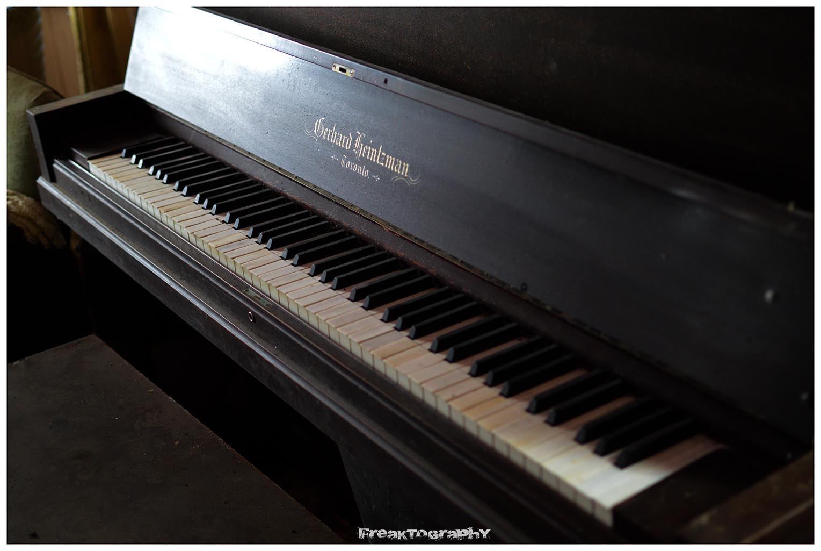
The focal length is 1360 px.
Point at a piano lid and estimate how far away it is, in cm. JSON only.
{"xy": [514, 201], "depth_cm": 162.5}
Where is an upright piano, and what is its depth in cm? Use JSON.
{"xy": [460, 290], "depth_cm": 171.8}
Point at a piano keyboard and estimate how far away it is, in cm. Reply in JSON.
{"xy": [419, 330], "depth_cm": 164.7}
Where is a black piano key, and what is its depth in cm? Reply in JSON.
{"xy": [523, 364], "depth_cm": 155.9}
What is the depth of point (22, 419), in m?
1.896
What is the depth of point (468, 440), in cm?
149.7
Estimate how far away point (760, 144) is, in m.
1.443
